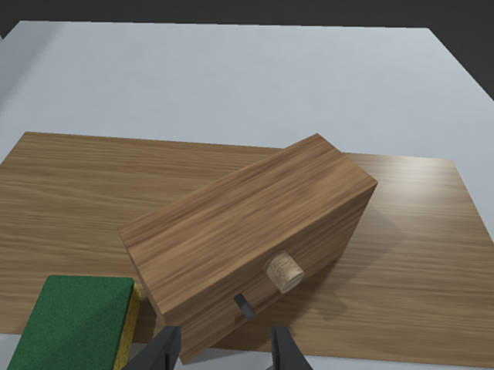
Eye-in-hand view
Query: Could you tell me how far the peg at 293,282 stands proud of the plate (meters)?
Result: about 0.021 m
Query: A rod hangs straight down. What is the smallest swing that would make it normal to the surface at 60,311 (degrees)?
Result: about 0 degrees
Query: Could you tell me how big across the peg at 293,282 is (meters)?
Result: about 0.021 m
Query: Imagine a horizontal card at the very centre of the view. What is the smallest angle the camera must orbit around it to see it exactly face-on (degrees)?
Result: about 41 degrees
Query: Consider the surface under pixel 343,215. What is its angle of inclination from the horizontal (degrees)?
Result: about 90 degrees
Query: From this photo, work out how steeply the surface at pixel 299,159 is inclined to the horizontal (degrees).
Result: about 0 degrees
